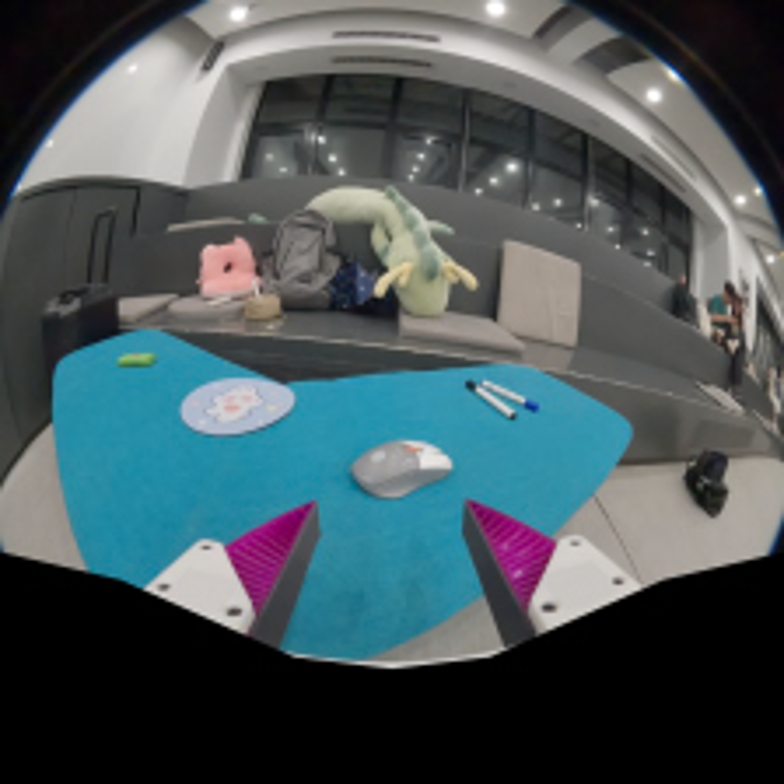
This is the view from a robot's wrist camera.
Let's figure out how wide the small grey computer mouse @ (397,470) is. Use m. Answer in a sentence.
A grasp on the small grey computer mouse @ (397,470) requires a jaw opening of about 0.060 m.
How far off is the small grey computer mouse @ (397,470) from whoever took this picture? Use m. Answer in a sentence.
Relative to the camera, the small grey computer mouse @ (397,470) sits at a depth of 0.325 m.
